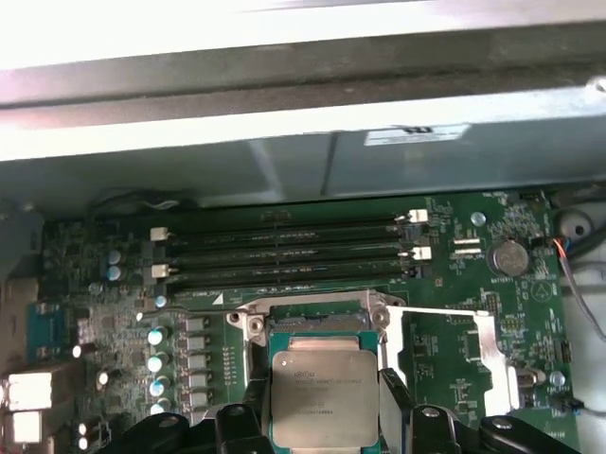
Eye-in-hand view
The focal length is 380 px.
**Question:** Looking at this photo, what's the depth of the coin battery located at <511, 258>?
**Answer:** approximately 0.212m

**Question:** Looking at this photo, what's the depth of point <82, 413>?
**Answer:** approximately 0.213m

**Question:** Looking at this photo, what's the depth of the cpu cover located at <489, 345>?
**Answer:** approximately 0.163m

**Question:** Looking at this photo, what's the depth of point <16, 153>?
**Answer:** approximately 0.074m

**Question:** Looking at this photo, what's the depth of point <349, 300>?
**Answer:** approximately 0.215m

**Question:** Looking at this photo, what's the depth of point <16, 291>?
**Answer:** approximately 0.196m

